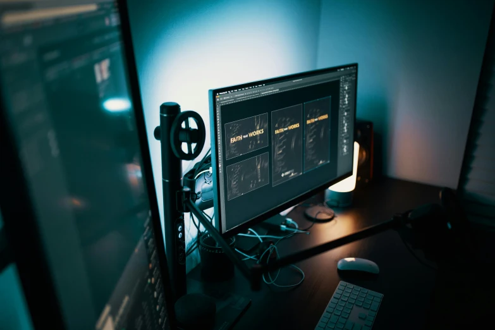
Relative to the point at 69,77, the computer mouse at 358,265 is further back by 58 centimeters.
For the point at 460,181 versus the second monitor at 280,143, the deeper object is the point at 460,181.
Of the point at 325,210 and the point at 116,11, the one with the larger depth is the point at 325,210.
